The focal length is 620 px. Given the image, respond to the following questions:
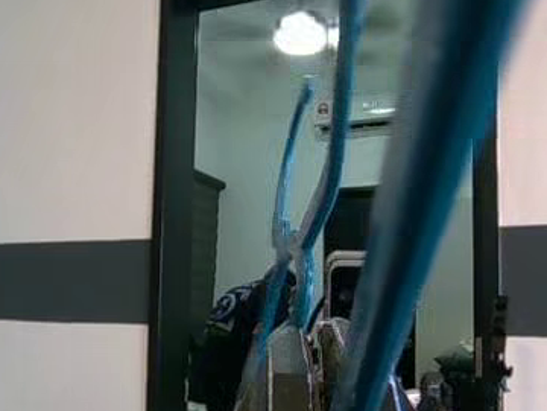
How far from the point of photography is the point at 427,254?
0.06m

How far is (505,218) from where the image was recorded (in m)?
1.10

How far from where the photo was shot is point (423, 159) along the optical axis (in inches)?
2.01

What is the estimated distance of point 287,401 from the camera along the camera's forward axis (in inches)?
2.95

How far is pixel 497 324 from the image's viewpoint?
3.362ft

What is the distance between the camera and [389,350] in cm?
5.9

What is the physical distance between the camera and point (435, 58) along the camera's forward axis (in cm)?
5.1
